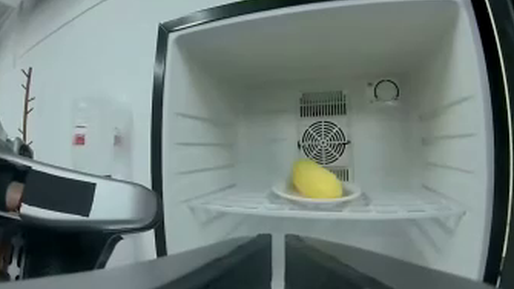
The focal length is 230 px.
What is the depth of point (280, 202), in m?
0.31
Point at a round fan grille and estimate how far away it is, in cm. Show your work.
Position in the image: (322, 142)
Edge pixels: (308, 127), (339, 157)
Apparent size = √((339 − 308)² + (157 − 127)²) = 43 px
Real size ≈ 7.9 cm
Distance from the camera = focal length × real size / apparent size = 230 × 7.9 / 43 = 42.3 cm
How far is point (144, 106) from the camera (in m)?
1.10
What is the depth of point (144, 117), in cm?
109.0
